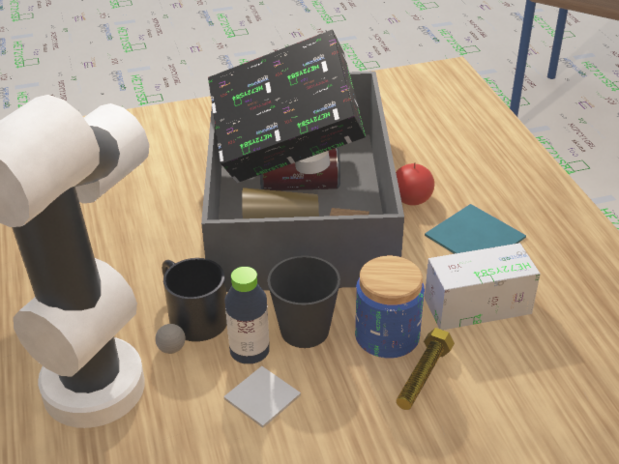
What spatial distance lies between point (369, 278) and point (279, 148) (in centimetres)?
28.1

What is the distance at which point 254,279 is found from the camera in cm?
104.6

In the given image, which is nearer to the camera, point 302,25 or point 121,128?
point 121,128

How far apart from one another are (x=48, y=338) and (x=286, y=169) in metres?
0.501

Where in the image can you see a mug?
(195, 310)

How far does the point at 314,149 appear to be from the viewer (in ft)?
4.187

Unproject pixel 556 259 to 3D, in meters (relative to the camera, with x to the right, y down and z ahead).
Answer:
(0.349, 0.039, 1.259)

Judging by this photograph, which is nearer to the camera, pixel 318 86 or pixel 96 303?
pixel 96 303

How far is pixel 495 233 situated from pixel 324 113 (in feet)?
1.003

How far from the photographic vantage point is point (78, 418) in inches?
40.21

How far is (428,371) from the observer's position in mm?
1073

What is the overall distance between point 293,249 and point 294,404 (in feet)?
0.698

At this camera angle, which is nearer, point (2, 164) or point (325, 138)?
point (2, 164)

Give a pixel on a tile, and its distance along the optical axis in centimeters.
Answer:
(473,231), 130.2 centimeters

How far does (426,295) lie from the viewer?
3.902ft

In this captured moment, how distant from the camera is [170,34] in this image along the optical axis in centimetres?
326.0

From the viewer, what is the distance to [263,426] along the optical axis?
1.034m

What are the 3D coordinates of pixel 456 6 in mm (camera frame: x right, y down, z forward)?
(565, -865, 3416)

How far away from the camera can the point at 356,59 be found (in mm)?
3099
